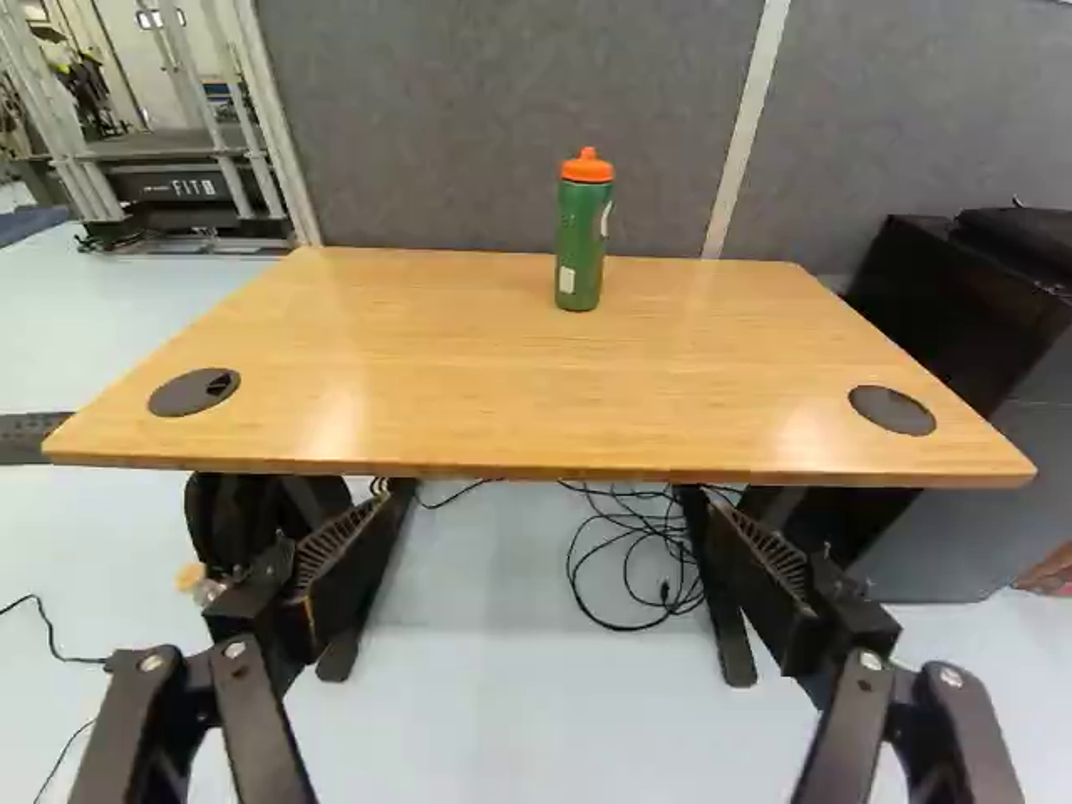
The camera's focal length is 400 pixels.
**Find the true width of the green bottle. A rough figure will do.**
Roughly 7 cm.

**I'd like the distance from the camera to the desk. A rough figure will do.**
Roughly 50 cm.

